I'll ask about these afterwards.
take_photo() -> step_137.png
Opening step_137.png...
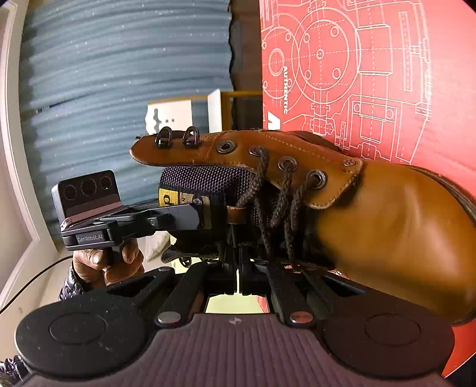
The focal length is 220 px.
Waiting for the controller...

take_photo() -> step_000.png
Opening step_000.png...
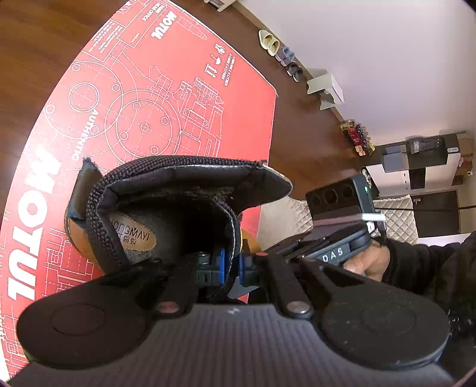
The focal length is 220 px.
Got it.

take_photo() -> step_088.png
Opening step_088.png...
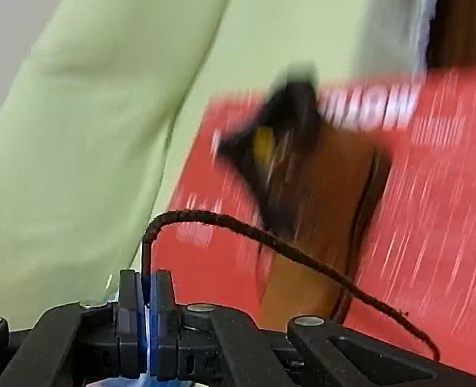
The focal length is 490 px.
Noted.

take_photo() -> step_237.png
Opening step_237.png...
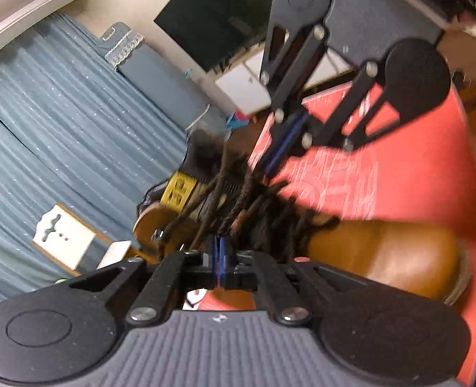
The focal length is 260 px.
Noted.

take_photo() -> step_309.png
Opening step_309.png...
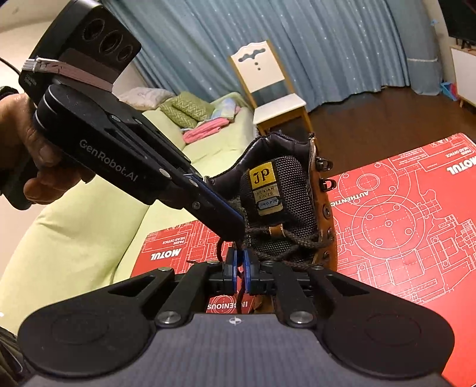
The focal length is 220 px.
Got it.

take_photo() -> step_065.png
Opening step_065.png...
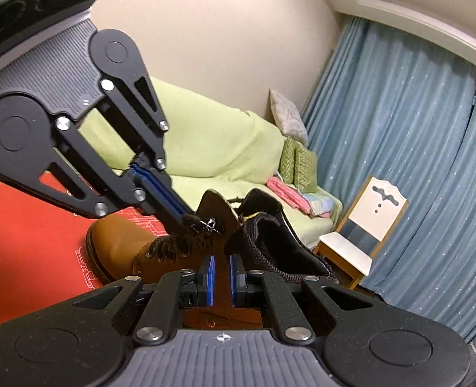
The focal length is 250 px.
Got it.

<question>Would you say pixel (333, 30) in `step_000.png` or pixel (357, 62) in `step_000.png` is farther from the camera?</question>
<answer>Checking pixel (333, 30) in `step_000.png` against pixel (357, 62) in `step_000.png`, the farther from the camera turns out to be pixel (357, 62) in `step_000.png`.</answer>
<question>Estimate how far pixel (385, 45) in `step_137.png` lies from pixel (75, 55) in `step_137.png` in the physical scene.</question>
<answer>The segment joining pixel (75, 55) in `step_137.png` and pixel (385, 45) in `step_137.png` has a length of 2.63 meters.</answer>
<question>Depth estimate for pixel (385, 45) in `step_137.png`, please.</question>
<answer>From the lens, pixel (385, 45) in `step_137.png` is about 0.11 meters away.</answer>
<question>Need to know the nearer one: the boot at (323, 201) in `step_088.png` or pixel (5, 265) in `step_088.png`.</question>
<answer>In the comparison between the boot at (323, 201) in `step_088.png` and pixel (5, 265) in `step_088.png`, the closer to the camera is the boot at (323, 201) in `step_088.png`.</answer>
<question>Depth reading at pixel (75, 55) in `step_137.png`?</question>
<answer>Looking through the camera, pixel (75, 55) in `step_137.png` is about 1.45 meters away.</answer>
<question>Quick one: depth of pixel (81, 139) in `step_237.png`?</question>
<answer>Measured from the camera, pixel (81, 139) in `step_237.png` is 2.07 meters away.</answer>
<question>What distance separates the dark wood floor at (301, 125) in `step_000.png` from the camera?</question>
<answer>The dark wood floor at (301, 125) in `step_000.png` lies at roughly 1.97 meters from the camera.</answer>
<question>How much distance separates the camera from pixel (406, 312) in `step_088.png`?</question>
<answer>Pixel (406, 312) in `step_088.png` sits 0.47 meters from the camera.</answer>
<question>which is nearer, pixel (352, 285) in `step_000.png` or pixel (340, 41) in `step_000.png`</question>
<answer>For pixel (352, 285) in `step_000.png` versus pixel (340, 41) in `step_000.png`, closer to the camera is pixel (352, 285) in `step_000.png`.</answer>
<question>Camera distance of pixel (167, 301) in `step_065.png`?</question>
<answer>Along the camera's viewing axis, pixel (167, 301) in `step_065.png` is 0.08 meters out.</answer>
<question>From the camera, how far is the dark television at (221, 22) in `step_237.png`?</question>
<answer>Seen from the camera, the dark television at (221, 22) in `step_237.png` lies at a depth of 1.71 meters.</answer>
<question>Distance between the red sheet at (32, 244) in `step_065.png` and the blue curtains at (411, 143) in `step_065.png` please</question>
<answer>The distance separating the red sheet at (32, 244) in `step_065.png` and the blue curtains at (411, 143) in `step_065.png` is roughly 2.48 meters.</answer>
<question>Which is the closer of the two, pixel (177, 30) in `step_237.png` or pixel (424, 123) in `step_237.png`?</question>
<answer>Between pixel (424, 123) in `step_237.png` and pixel (177, 30) in `step_237.png`, the nearer to the camera turns out to be pixel (424, 123) in `step_237.png`.</answer>
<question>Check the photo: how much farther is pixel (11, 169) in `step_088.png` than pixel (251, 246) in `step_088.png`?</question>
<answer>How much farther pixel (11, 169) in `step_088.png` is than pixel (251, 246) in `step_088.png` from the camera: 0.54 meters.</answer>
